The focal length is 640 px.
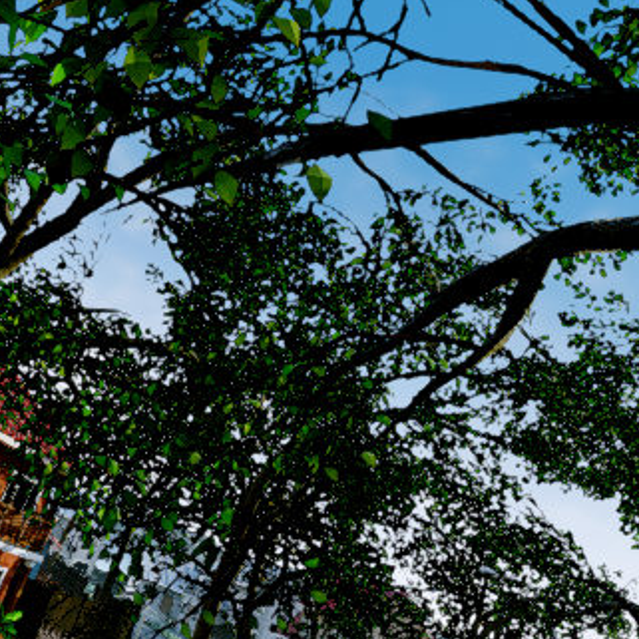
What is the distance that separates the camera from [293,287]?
8238mm

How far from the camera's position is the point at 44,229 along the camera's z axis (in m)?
10.2

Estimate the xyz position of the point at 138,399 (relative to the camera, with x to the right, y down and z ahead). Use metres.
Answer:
(-1.46, 0.61, 5.02)

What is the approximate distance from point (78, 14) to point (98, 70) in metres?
0.23

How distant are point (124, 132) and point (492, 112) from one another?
1.18 meters

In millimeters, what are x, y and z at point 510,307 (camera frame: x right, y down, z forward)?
(1233, -116, 4500)

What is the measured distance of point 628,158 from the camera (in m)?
10.8

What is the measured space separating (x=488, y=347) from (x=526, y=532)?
1498cm

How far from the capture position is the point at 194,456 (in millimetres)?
4534

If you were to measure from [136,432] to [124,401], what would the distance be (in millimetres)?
313

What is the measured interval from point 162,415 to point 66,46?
3886mm

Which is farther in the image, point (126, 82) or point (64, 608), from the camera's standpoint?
point (64, 608)

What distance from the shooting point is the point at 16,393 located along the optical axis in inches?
279

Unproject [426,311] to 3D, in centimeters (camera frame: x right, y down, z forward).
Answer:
(85, -11, 552)

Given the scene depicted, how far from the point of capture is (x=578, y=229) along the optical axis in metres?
4.08

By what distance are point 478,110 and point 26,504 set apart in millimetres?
26201

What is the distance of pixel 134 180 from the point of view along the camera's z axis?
34.4ft

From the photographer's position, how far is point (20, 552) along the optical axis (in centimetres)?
1897

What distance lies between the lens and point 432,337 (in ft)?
15.8
